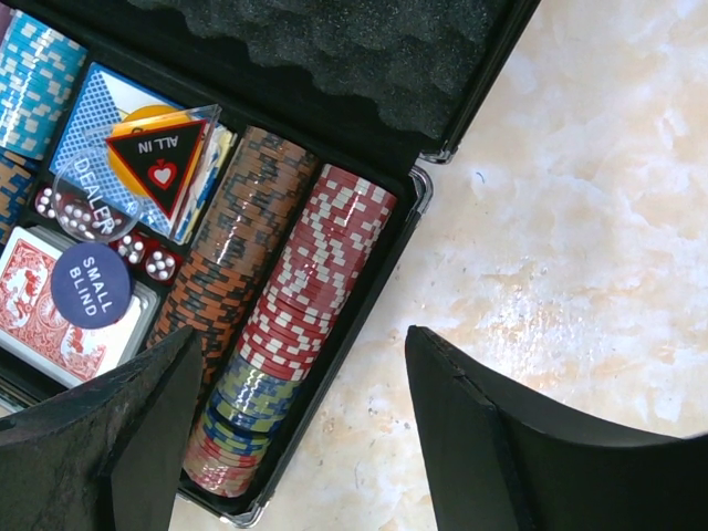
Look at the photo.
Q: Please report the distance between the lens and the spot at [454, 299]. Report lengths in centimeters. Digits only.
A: 26
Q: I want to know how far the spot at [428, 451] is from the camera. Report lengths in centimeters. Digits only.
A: 12
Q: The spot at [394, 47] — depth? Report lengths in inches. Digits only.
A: 7
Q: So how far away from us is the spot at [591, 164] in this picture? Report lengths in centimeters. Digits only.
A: 25
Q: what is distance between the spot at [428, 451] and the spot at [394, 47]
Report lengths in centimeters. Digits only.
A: 14
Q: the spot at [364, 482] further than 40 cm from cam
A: Nope
